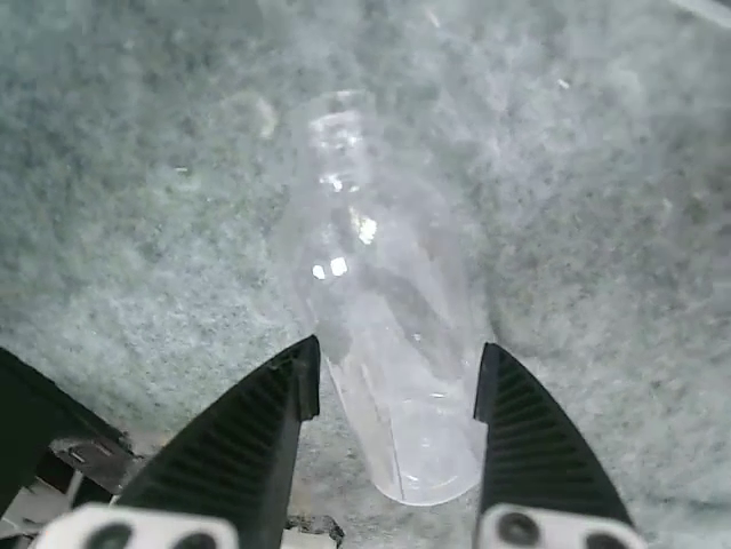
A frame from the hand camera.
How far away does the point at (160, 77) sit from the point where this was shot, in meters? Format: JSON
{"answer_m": 0.127}
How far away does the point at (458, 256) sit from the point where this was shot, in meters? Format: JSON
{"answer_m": 0.150}
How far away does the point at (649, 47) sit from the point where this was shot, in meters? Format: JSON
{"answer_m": 0.114}
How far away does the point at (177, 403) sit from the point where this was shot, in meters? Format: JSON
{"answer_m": 0.210}
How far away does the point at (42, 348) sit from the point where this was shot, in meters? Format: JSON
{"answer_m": 0.195}
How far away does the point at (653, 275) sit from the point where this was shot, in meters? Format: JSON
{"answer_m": 0.151}
